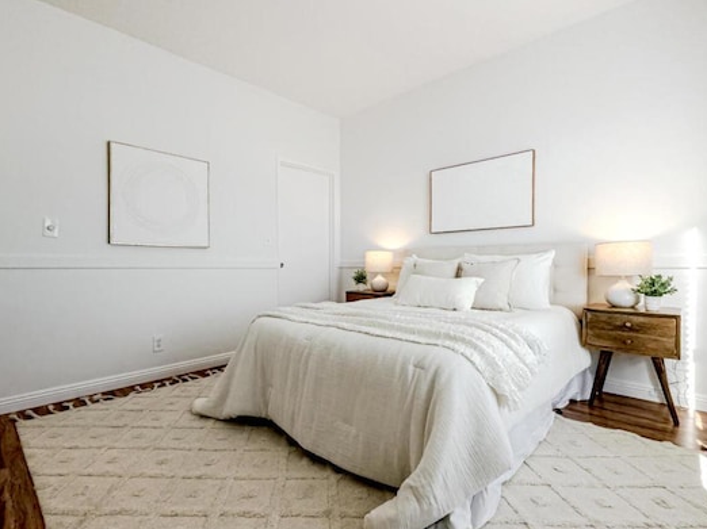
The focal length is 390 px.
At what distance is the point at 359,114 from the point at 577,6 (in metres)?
2.34

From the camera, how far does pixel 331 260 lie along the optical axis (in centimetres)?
483

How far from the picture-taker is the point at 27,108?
252cm

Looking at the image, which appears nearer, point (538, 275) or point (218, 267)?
point (538, 275)

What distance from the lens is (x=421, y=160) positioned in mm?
4117

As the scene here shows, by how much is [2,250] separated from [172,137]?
1.52 metres

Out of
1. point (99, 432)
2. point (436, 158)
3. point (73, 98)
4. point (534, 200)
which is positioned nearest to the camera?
point (99, 432)

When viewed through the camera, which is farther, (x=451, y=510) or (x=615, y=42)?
(x=615, y=42)

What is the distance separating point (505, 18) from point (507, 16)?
2 centimetres

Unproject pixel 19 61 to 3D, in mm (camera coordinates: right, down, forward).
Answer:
(-2202, -1335, 2499)

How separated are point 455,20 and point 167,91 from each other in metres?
2.37

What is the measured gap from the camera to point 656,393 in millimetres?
2745

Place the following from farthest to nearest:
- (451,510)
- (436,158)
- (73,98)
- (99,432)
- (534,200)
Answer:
1. (436,158)
2. (534,200)
3. (73,98)
4. (99,432)
5. (451,510)

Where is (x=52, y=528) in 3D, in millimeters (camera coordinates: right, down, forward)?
(-1078, 944, 1293)

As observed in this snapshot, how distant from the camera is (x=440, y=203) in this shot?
3.91m

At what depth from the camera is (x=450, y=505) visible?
1.26 meters

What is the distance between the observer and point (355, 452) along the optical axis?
1.62m

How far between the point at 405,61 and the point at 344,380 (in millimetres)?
3025

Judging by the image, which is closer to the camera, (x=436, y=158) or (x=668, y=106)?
(x=668, y=106)

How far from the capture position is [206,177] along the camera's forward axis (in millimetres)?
3495

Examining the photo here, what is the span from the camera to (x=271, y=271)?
4.07 meters

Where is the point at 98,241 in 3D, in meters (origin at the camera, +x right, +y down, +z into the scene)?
(-1.92, -0.17, 2.83)

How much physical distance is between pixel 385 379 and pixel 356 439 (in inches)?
11.8
